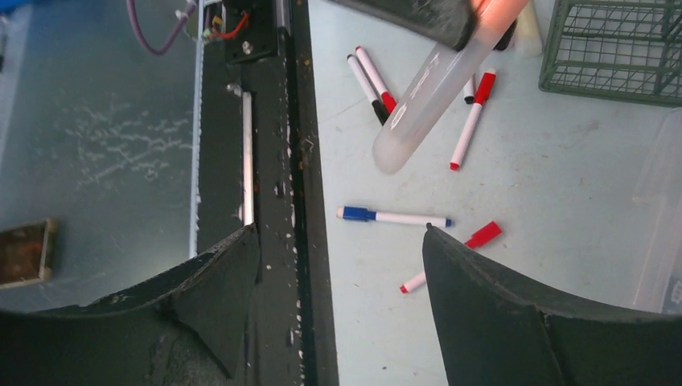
If the robot's rightward approach in the camera view was meant to end in line with the red-capped marker located at (484, 90), which error did it make, overshot or stopped short?
A) overshot
B) stopped short
=> B
If objects in the photo were listed from top to bottom, which of the blue-capped marker located at (354, 213) or the red-capped marker located at (484, 90) would come later?
A) the blue-capped marker
B) the red-capped marker
=> A
To shift a zoomed-in viewing window from the red-capped marker located at (484, 90) over to the blue-capped marker located at (354, 213), would the window move right or left?
A) left
B) right
=> A
